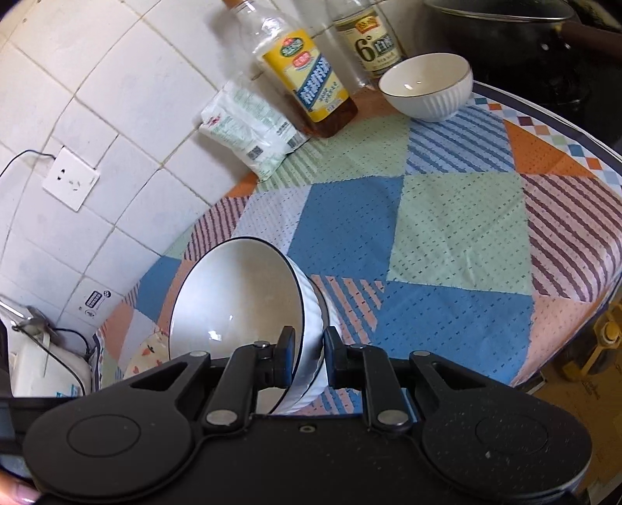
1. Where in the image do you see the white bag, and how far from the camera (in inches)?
(248, 133), 14.8 inches
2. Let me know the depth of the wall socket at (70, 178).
13.6 inches.
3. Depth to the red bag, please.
I can't find the red bag in this picture.
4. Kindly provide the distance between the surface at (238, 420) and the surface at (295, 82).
15.2 inches.
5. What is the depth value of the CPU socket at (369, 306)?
I can't see the CPU socket here.
